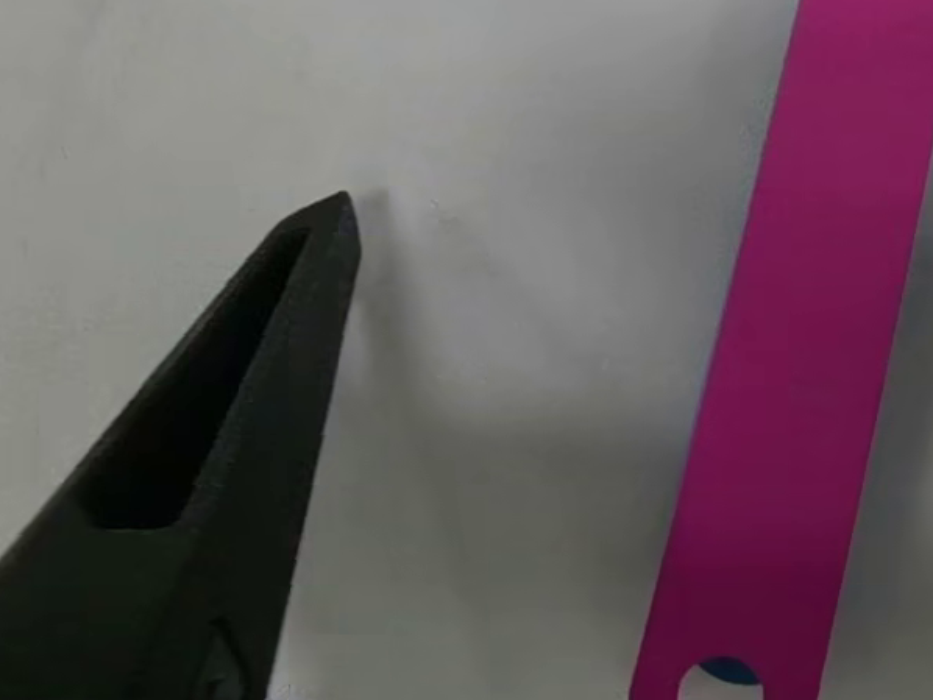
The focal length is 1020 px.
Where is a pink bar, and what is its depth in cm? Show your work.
Location: (751, 577)
Opposite edges: (738, 254), (900, 294)
Span in the image = √((900 − 738)² + (294 − 254)²) = 167 px
Real span ≈ 1.9 cm
Depth = focal length × real span / span in the image = 1020 × 1.9 / 167 = 11.6 cm
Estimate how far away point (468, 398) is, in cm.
13.0
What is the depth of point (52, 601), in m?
0.072
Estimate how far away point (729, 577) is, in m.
0.112
